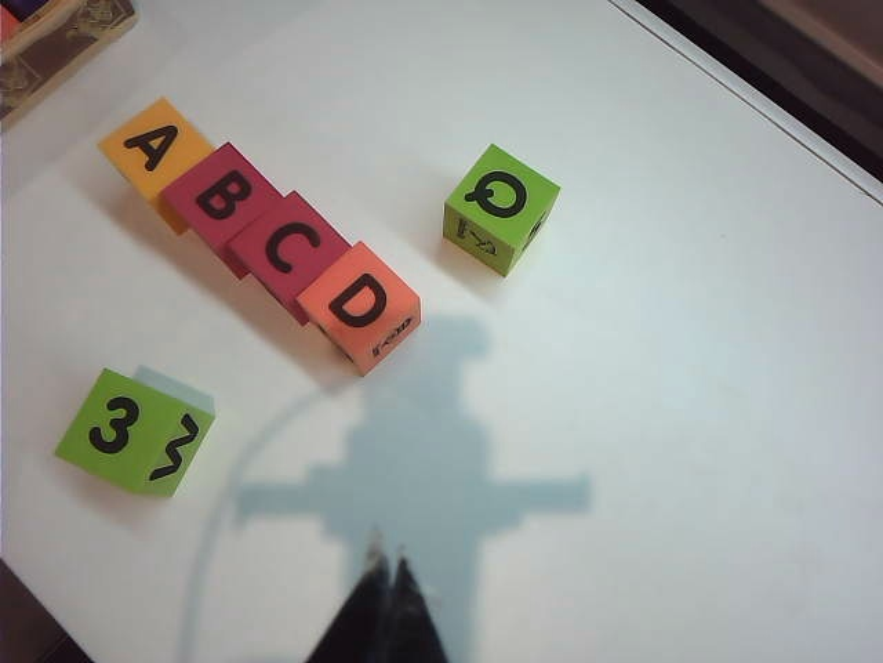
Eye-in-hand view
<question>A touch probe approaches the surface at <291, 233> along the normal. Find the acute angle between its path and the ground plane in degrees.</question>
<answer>90</answer>
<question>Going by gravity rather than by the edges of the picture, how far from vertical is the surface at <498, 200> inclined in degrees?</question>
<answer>89</answer>
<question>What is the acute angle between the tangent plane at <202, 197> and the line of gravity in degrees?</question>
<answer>90</answer>
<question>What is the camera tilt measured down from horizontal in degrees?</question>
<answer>75</answer>
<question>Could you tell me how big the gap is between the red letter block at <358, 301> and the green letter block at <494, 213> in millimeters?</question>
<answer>51</answer>
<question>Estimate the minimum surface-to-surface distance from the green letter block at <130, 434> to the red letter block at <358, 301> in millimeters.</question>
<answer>78</answer>
